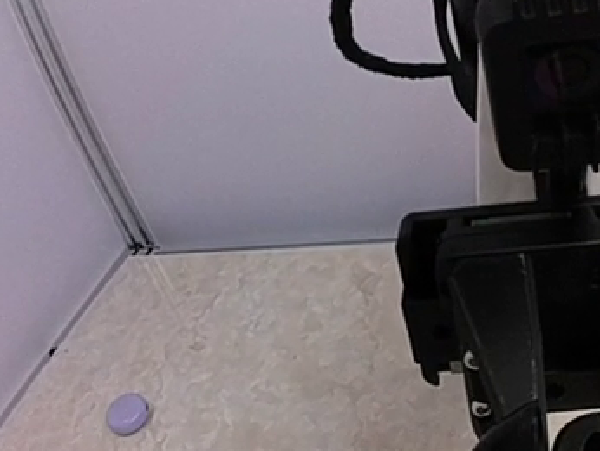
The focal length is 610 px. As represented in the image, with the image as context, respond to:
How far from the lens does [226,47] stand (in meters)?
0.739

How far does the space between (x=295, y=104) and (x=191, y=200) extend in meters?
0.250

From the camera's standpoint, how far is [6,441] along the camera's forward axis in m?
0.659

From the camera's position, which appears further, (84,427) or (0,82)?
(0,82)

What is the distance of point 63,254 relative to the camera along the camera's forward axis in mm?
861

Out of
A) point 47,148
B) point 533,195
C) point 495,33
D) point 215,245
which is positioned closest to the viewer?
point 495,33

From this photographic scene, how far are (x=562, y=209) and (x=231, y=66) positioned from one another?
0.643 m

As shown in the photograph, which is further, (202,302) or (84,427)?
(202,302)

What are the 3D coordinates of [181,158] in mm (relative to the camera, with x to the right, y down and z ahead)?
(-172, -95, 871)

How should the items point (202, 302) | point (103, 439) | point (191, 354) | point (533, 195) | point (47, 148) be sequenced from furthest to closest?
point (47, 148), point (202, 302), point (191, 354), point (103, 439), point (533, 195)

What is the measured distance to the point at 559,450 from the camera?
104 mm

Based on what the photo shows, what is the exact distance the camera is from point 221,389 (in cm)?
61.8

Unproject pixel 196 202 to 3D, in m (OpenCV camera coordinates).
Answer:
(-0.155, -0.035, 0.912)

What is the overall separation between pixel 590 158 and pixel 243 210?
77.4 cm

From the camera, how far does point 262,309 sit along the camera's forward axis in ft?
2.319

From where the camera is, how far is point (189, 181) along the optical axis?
35.17 inches

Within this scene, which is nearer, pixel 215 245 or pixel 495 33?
pixel 495 33

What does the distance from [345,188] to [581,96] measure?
0.683 meters

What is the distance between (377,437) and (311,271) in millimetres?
273

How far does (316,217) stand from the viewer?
0.847m

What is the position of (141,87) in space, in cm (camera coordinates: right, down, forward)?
(-22.3, -19.0, 82.3)

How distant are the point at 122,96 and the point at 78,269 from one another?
0.263m

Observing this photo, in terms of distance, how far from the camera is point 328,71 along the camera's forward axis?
2.333 feet
